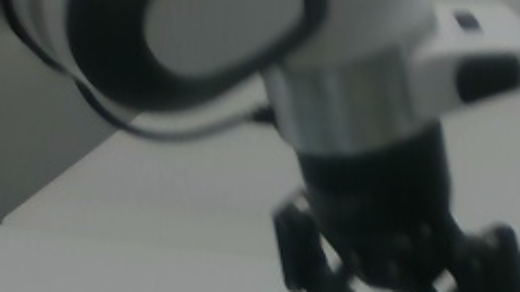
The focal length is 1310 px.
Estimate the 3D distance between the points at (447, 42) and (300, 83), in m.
0.070
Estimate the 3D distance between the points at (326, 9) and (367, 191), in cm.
9.9
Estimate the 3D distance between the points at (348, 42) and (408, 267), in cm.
13.9
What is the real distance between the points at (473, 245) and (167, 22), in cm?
21.0
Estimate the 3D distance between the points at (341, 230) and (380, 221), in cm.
2.2
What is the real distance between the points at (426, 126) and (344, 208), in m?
0.056
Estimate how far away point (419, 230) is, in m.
0.663
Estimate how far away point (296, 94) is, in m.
0.602
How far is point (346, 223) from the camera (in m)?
0.649
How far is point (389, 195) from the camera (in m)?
0.635
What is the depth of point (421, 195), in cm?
64.2
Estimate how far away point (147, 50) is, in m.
0.519
